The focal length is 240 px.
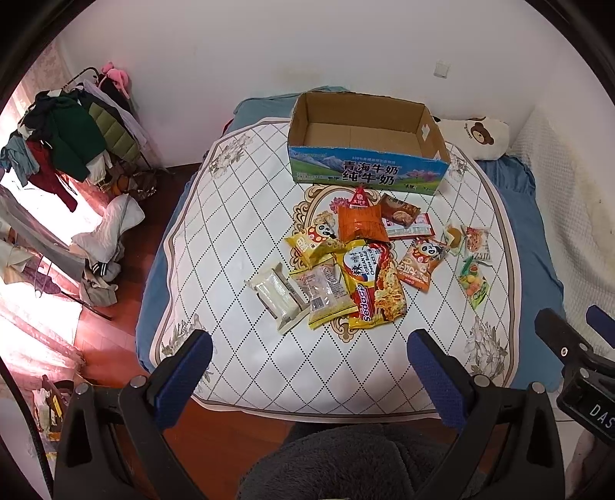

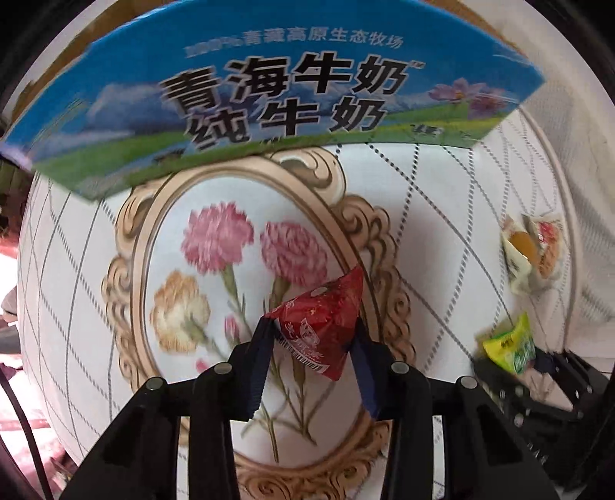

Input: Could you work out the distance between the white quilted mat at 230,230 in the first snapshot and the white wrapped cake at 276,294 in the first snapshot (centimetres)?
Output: 14.6 cm
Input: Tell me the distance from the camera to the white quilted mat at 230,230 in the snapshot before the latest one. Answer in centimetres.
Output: 39.9 cm
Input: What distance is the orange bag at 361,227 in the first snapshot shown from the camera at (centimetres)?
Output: 38.0 cm
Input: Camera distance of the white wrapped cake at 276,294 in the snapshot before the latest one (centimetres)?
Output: 35.0 cm
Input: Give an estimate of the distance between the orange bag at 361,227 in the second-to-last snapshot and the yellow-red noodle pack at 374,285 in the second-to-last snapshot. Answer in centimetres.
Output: 9.7 cm
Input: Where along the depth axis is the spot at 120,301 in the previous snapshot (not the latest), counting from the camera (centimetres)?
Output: 126.2 cm
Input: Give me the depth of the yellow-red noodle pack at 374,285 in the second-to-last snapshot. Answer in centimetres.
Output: 35.1 cm
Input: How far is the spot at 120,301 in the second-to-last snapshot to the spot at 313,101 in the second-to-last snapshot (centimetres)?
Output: 169.5 cm
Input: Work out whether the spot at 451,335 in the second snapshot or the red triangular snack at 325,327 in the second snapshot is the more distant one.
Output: the spot at 451,335 in the second snapshot
